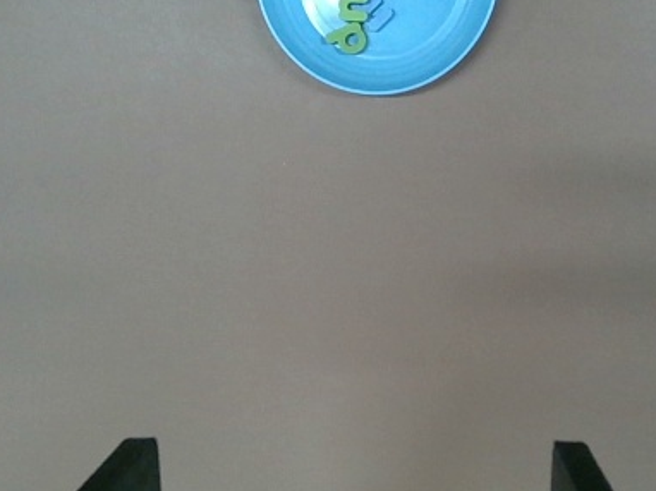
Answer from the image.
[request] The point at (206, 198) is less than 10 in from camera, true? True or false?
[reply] false
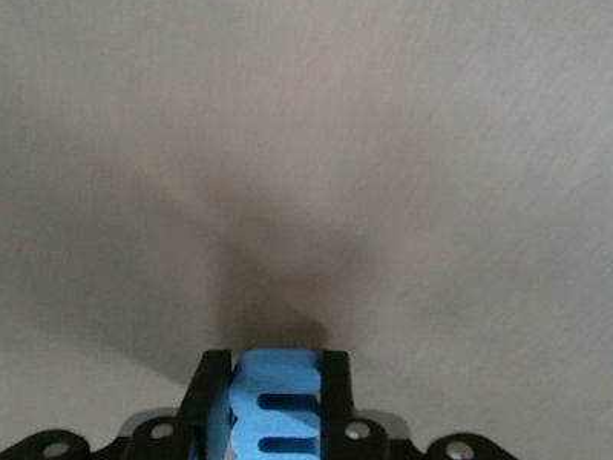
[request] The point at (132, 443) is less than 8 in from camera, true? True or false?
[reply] true
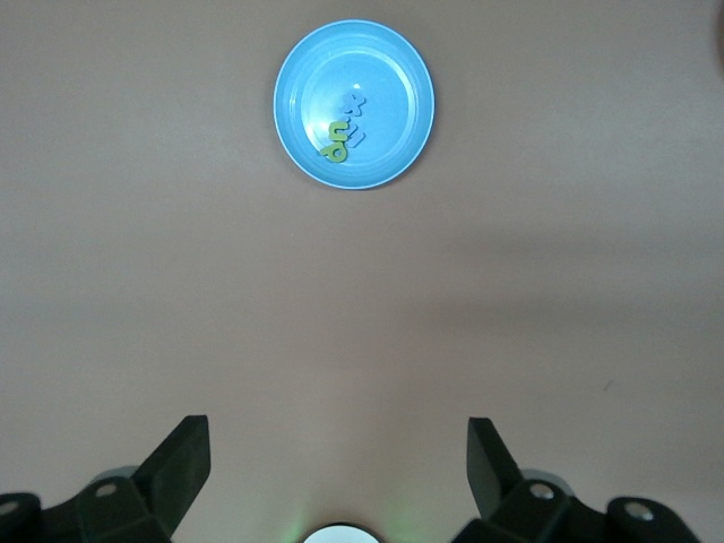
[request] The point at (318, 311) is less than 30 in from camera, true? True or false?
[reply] true
